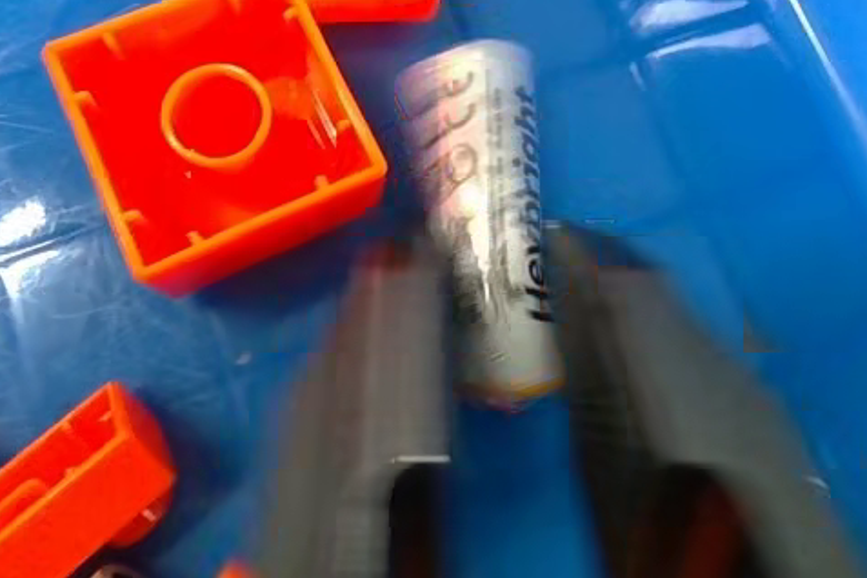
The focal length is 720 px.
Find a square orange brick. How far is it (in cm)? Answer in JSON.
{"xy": [211, 144], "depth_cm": 11.2}
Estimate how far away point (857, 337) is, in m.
0.116
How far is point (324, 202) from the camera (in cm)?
10.0
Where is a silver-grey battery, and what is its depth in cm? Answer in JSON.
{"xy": [471, 155], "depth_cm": 10.3}
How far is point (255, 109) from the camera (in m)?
0.108
